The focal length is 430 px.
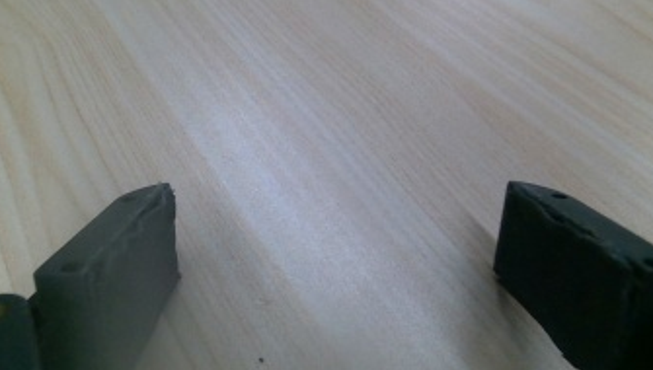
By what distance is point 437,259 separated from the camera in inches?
4.22

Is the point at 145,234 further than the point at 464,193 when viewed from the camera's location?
No

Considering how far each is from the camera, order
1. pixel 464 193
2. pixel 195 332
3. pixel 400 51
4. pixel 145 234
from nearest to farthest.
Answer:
pixel 145 234, pixel 195 332, pixel 464 193, pixel 400 51

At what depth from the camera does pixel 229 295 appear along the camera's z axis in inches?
3.94

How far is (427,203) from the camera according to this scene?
11.5cm

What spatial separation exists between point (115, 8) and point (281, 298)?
120 millimetres

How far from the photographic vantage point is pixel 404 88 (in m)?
0.13

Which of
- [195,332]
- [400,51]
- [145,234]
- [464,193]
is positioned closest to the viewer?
[145,234]

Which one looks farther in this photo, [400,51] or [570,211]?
[400,51]

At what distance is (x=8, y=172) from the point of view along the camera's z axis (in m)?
0.11

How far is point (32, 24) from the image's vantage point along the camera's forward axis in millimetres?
141

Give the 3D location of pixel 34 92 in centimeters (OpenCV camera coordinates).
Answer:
(-9.2, -2.9, 12.7)

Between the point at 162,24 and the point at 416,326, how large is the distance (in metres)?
0.13

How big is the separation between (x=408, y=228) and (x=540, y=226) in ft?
0.12

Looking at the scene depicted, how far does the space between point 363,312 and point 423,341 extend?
0.049 ft

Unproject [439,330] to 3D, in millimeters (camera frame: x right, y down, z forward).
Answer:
(26, 33, 99)

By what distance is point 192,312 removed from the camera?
98 millimetres

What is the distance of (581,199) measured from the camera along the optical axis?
11.8cm

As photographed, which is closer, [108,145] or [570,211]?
[570,211]

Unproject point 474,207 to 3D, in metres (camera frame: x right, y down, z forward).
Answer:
(0.039, 0.006, 0.115)

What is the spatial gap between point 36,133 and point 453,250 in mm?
122

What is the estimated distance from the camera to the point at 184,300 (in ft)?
0.33
